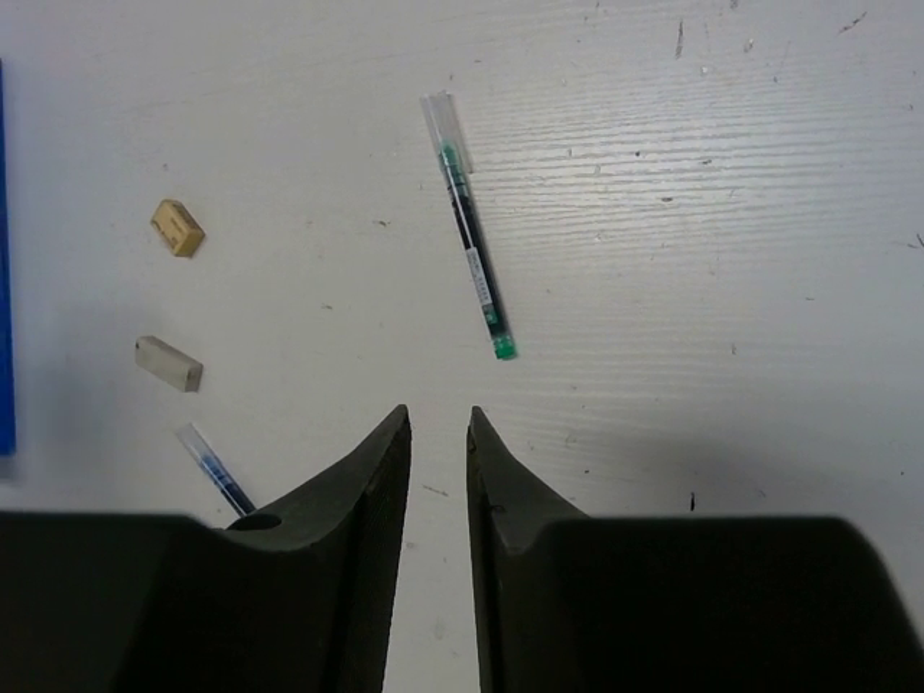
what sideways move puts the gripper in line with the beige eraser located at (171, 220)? left: 0.187 meters
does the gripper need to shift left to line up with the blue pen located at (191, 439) yes
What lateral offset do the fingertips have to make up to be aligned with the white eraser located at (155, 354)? left: 0.210 meters
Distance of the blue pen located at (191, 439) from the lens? about 0.403 meters
